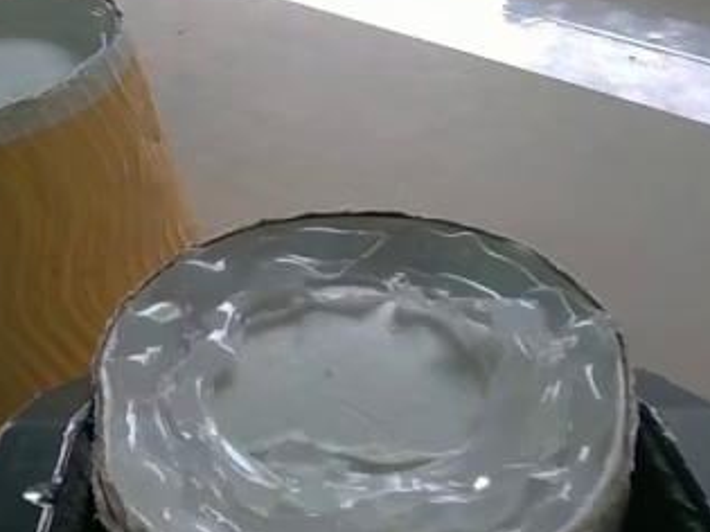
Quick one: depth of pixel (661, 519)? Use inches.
2.9 inches

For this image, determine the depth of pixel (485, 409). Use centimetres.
7.8 centimetres

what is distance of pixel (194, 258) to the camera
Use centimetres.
9.4 centimetres

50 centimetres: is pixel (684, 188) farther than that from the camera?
no

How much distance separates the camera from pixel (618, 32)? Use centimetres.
31.1 centimetres

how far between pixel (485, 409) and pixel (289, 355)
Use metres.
0.019 metres

